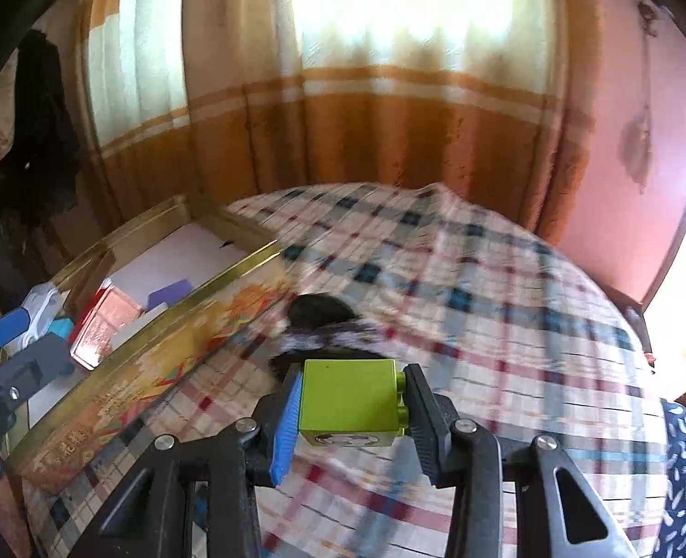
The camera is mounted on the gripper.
Estimate how far point (435, 422) lies from the lime green toy block at pixel (350, 402) in the physical scene. Answer in a sentence.
Point (435, 422) lies at a distance from the lime green toy block at pixel (350, 402) of about 37 mm.
How far is the lime green toy block at pixel (350, 402) from me, looking through this camera? Answer in a sentence.
The lime green toy block at pixel (350, 402) appears at a camera distance of 99 mm.
i need the depth for the black sequined hair clip at pixel (323, 322)
Answer in a sentence.
The distance between the lens and the black sequined hair clip at pixel (323, 322) is 151 mm.
is point (350, 57) nearer to camera compared to point (461, 289)
no
Which of point (234, 106) and the plaid cloth at pixel (488, 304) is at the front, depth-wise? Answer in a sentence.
Looking at point (234, 106) and the plaid cloth at pixel (488, 304), what sits nearer the lens is the plaid cloth at pixel (488, 304).
